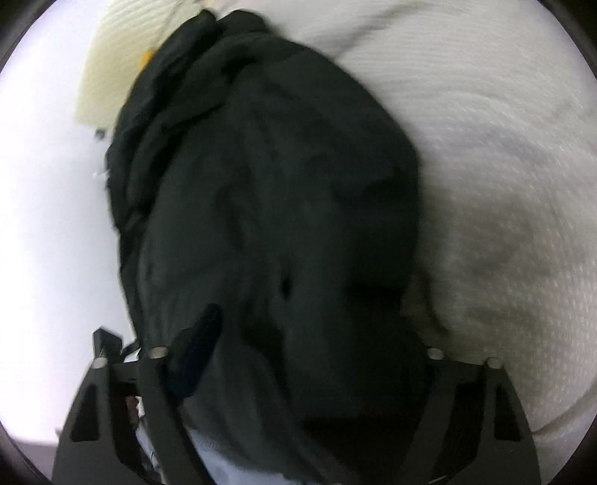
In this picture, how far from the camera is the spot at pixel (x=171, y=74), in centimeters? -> 17.1
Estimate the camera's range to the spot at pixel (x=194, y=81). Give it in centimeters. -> 16.8
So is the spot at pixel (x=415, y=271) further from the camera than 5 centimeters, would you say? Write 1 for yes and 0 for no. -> 1
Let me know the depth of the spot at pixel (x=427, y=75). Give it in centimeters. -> 9.5
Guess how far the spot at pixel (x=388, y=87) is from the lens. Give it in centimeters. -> 11.5
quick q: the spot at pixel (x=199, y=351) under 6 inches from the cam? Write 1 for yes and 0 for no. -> 1
